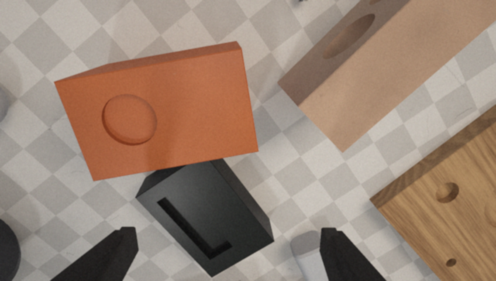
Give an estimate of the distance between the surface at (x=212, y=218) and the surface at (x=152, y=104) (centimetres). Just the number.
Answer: 9.8
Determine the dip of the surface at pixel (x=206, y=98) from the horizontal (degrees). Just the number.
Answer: 0
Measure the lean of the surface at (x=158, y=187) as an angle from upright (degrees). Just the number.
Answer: 89
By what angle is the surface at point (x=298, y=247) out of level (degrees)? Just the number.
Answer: 90
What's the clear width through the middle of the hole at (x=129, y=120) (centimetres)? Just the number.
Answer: 2.5
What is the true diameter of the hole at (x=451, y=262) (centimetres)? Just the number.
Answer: 0.9
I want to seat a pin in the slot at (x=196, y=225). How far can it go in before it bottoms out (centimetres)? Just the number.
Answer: 0.7
